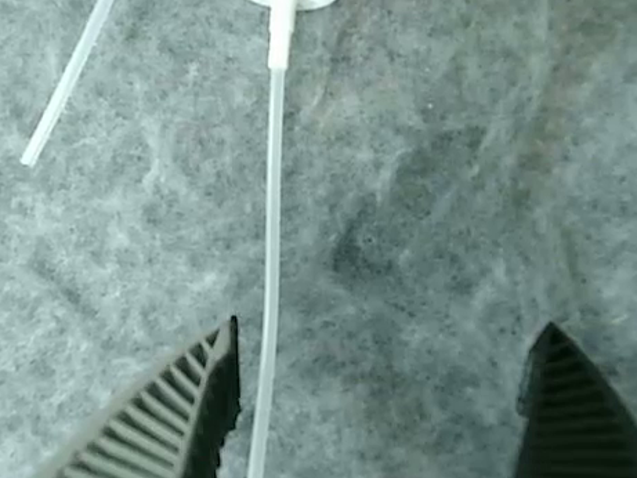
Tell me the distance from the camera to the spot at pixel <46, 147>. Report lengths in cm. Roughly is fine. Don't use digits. Fourteen centimetres.
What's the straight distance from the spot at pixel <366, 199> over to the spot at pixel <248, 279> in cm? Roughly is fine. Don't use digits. Three centimetres.
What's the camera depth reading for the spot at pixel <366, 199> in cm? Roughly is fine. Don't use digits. Thirteen centimetres.
